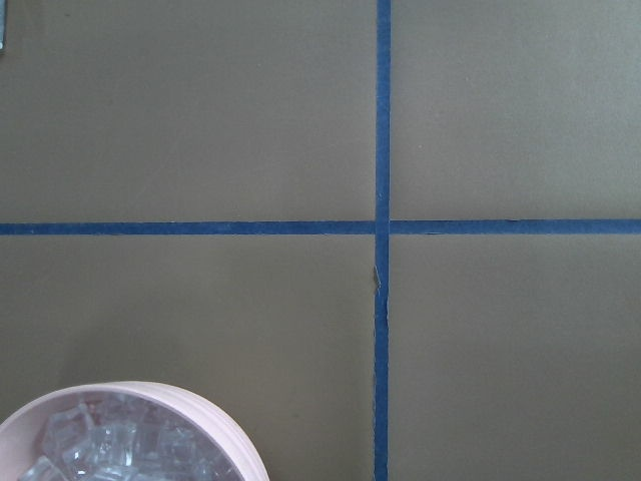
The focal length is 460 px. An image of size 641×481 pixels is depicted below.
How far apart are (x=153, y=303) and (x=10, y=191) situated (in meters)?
0.16

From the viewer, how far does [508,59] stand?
1.071 feet

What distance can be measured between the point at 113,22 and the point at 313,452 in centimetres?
37.6

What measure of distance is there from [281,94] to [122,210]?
15.8cm

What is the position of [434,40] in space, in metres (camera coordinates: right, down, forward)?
(0.082, -0.144, 0.336)

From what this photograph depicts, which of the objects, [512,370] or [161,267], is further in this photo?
[161,267]

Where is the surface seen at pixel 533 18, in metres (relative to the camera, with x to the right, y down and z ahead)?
(0.149, -0.155, 0.325)

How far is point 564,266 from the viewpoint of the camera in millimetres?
317

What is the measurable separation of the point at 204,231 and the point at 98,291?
102 mm

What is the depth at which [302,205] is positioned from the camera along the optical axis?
34.8 cm

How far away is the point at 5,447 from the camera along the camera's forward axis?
28.9cm

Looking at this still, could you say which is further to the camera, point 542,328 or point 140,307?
point 140,307

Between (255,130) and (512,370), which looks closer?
(512,370)

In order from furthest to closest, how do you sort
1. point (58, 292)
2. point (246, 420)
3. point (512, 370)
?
point (58, 292) > point (246, 420) > point (512, 370)

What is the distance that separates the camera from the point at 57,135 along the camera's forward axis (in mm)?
385

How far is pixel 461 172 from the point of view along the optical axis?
330 millimetres

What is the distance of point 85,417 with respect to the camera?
31.0 centimetres

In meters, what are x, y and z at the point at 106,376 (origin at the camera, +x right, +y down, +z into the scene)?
(-0.172, 0.110, 0.370)

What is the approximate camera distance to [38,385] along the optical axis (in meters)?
0.38

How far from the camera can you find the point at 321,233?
345 millimetres

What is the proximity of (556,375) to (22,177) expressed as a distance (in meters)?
0.44

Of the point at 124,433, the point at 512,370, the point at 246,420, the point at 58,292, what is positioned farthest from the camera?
the point at 58,292

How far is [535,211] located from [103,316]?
0.34m
